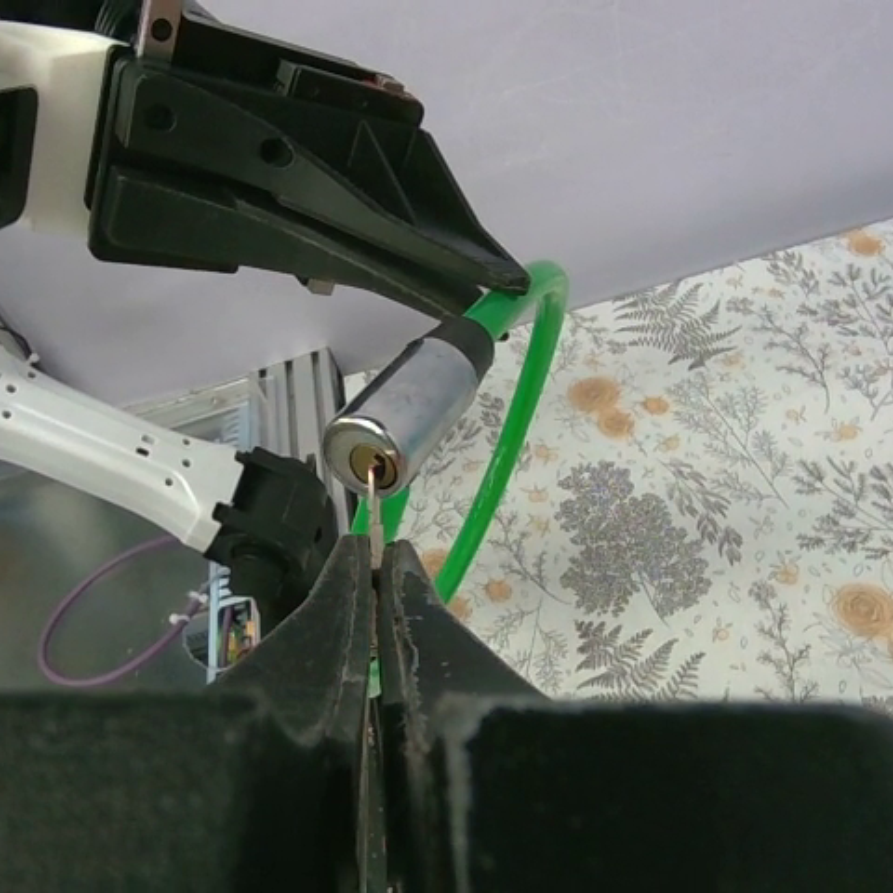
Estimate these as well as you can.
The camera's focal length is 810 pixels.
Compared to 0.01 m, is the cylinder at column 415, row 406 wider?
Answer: yep
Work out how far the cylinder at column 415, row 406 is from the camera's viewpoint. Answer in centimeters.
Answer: around 17.9 cm
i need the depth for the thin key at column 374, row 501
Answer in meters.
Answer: around 0.166 m
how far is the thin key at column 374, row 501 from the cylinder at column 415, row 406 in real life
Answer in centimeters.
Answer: around 2.5 cm
